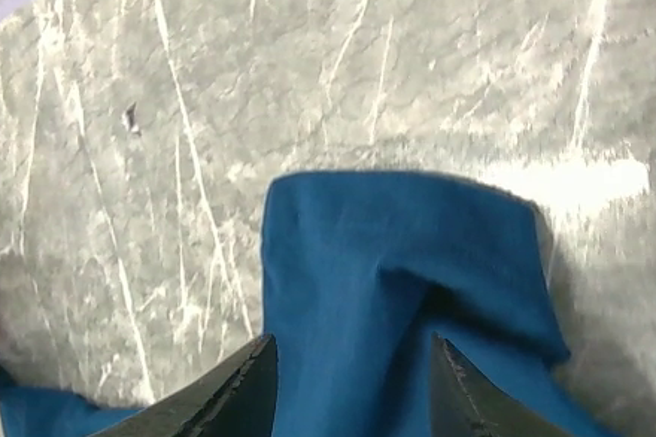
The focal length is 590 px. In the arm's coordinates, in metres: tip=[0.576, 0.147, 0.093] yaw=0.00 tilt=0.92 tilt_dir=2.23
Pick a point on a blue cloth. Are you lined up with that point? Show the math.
Blue cloth: at (380, 260)
Going straight down, the gripper lands at: (459, 308)
Error right in the picture: about -0.023 m
Error up in the picture: about 0.014 m
Picture right, in the arm's axes = (cos(yaw), sin(yaw)) = (cos(0.00), sin(0.00)) = (1.000, 0.000)
Picture up, in the arm's axes = (-sin(yaw), cos(yaw)) = (0.000, 1.000)
Move = error right * picture right + error up * picture up = -0.023 * (1.000, 0.000) + 0.014 * (0.000, 1.000) = (-0.023, 0.014) m
New position = tip + move = (0.576, 0.147) + (-0.023, 0.014) = (0.553, 0.161) m
Length of the move = sqrt((-0.023)^2 + 0.014^2) = 0.027 m
Lined up (within 0.02 m)? 0.027 >= 0.02, so no
